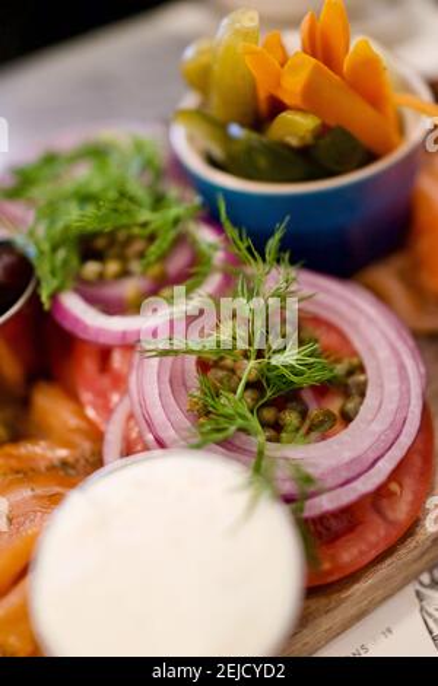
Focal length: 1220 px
Q1. Measured side to side, is the fresh dill garnish at (254,358) larger than 20 millimeters? (yes/no)
A1. yes

Q2. Now find how far the onion slice on tomato at (340,451) is from the tomato slice at (100,378).
A2. Approximately 86 millimeters.

Q3. To grasp the onion slice on tomato at (340,451), what opening width is needed?
A3. Close to 79 millimeters.

